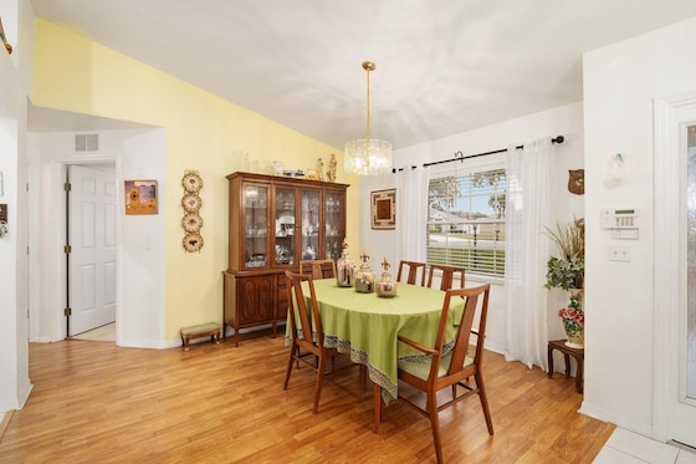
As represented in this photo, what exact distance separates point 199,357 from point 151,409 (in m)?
0.96

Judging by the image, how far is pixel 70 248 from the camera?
12.5 ft

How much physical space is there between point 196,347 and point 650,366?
387cm

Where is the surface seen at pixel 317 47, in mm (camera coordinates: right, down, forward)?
(-239, -1456, 2623)

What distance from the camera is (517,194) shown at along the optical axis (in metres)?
3.17

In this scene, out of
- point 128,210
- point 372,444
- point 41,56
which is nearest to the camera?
point 372,444

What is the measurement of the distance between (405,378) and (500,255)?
206 centimetres

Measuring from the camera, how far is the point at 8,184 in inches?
91.6

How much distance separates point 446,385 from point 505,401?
2.96 ft

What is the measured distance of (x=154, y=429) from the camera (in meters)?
2.08

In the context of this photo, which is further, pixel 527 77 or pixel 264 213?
pixel 264 213

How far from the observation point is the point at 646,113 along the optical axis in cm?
205

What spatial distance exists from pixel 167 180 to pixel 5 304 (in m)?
1.68

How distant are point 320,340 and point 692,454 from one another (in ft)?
7.48

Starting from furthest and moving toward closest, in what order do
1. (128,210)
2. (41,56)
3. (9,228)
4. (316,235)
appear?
(316,235)
(128,210)
(41,56)
(9,228)

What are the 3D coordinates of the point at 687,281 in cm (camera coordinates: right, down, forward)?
(203, 30, 193)

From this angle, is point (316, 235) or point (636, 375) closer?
point (636, 375)

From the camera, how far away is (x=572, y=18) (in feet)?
6.48

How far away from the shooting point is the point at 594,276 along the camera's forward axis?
7.38ft

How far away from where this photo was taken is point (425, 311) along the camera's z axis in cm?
200

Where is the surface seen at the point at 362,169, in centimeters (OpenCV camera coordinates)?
(12, -51, 271)

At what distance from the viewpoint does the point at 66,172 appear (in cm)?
378

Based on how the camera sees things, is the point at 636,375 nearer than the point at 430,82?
Yes
